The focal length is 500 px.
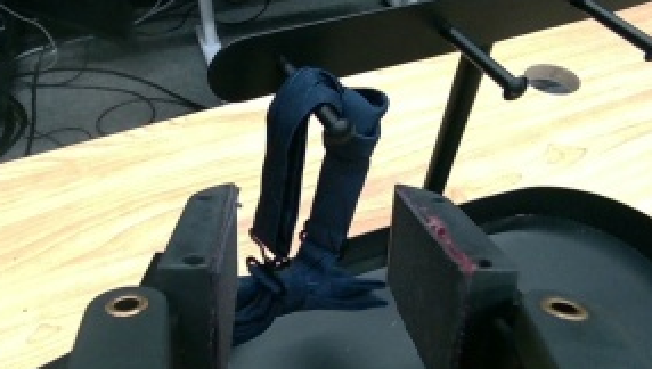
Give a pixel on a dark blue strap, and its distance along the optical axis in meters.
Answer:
(292, 156), 0.156 meters

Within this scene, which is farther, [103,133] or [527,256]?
[103,133]

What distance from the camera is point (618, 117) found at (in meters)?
0.46

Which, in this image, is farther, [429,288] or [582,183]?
[582,183]

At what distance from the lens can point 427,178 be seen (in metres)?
0.28

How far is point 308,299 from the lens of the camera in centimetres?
20.9

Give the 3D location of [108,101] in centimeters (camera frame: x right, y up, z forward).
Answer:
(-65.7, 25.2, 143.5)

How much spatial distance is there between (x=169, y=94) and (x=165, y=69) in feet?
0.44

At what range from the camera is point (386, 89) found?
1.551 ft

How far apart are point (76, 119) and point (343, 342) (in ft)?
4.37

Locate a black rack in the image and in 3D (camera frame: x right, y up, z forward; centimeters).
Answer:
[420,26], at (3.3, 5.7, 18.5)

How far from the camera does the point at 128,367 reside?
5.4 centimetres

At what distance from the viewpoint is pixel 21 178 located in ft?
1.24

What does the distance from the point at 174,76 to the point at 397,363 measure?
4.645 feet

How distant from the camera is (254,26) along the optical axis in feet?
5.72

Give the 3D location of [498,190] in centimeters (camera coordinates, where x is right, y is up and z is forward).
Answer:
(12.9, -0.5, 39.1)

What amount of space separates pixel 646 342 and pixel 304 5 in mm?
1737

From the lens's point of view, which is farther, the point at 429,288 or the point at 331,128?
the point at 331,128

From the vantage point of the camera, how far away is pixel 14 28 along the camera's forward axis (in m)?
1.52
